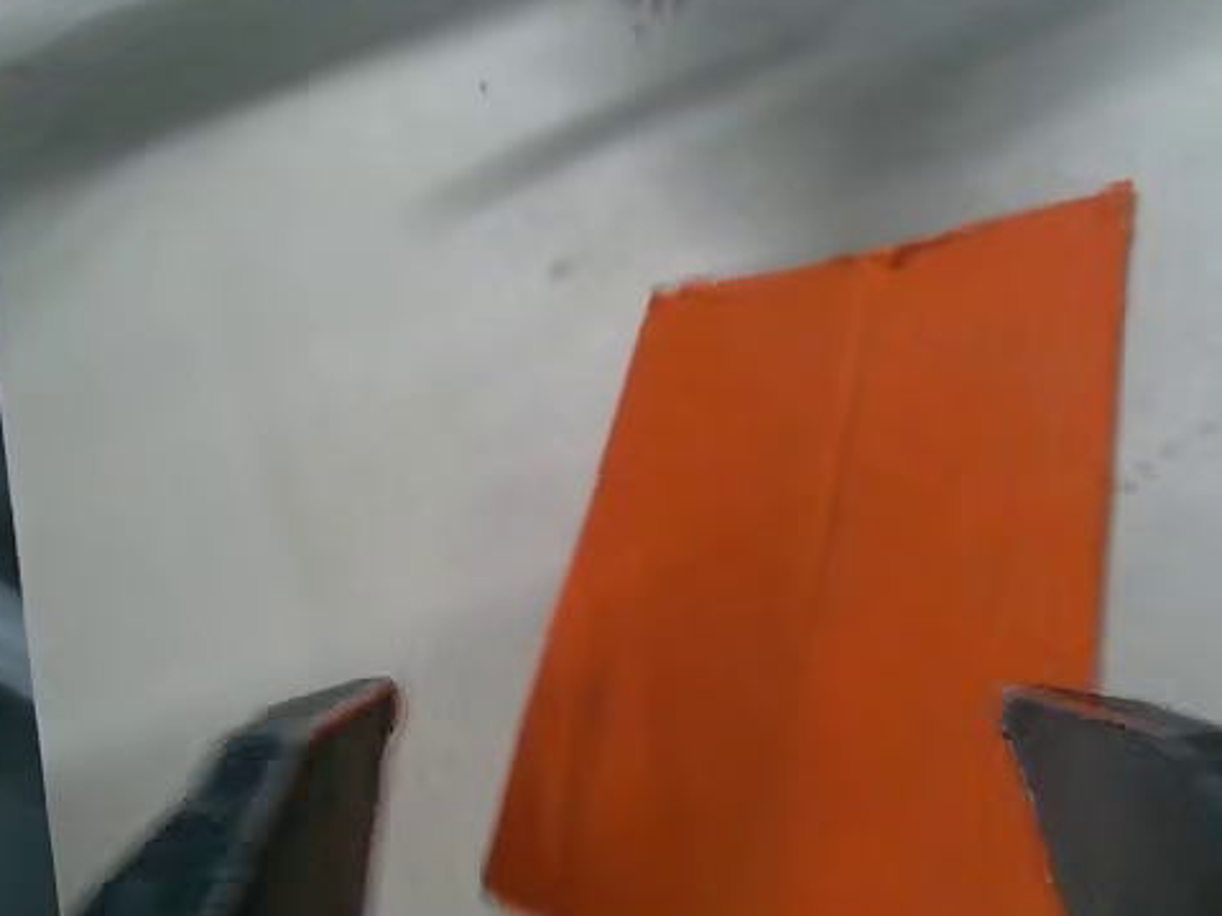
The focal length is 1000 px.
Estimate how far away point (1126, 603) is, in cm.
12.5
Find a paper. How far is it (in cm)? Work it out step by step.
Pixel: (840, 621)
Opposite edges: (562, 591), (1097, 632)
Span in pixels = sqrt((1097 - 562)^2 + (632 - 591)^2) = 537 px
Actual span: about 7.2 cm
Depth = focal length * actual span / span in pixels = 1000 * 7.2 / 537 = 13.4 cm
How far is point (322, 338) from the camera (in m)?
0.186
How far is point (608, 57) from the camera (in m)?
0.203
